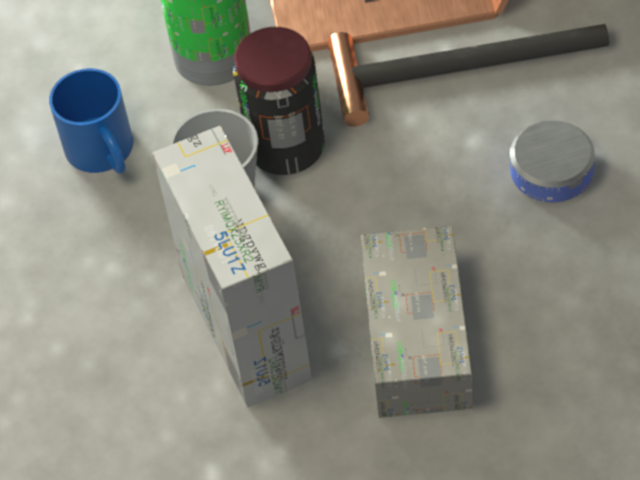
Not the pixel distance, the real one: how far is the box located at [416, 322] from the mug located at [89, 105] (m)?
~0.46 m

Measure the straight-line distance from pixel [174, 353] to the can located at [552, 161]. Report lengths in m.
~0.43 m

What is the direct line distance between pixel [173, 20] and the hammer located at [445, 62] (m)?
~0.29 m

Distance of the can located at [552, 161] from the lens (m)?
~1.95 m

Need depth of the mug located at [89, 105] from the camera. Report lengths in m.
~2.05 m

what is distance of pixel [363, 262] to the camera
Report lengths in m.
~1.86 m

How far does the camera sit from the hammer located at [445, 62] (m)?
~2.05 m

